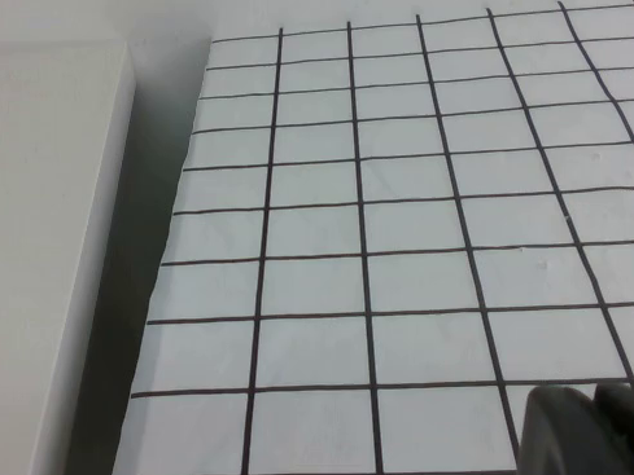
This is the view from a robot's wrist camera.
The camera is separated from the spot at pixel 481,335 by 13.0 inches.
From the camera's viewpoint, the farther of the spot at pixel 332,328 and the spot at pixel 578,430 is the spot at pixel 332,328.
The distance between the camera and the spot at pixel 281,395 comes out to 12.3 inches.
